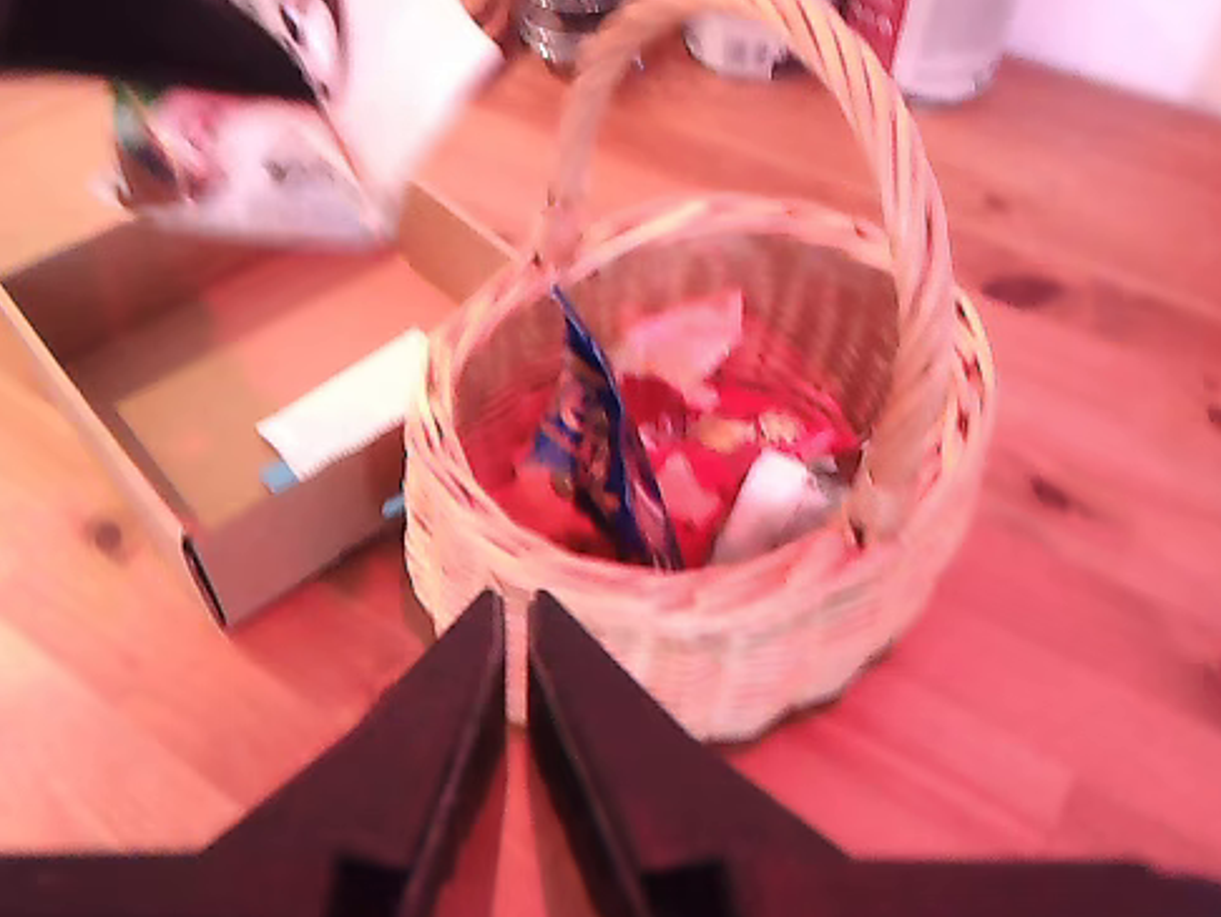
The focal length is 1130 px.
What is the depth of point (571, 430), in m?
0.405
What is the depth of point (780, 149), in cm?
68.2
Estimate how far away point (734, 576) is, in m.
0.335
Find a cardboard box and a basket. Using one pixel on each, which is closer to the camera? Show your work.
Cardboard box: at (164, 337), depth ≈ 59.3 cm
Basket: at (757, 639), depth ≈ 33.3 cm
Compare the depths: 33.3 < 59.3
Closer: basket
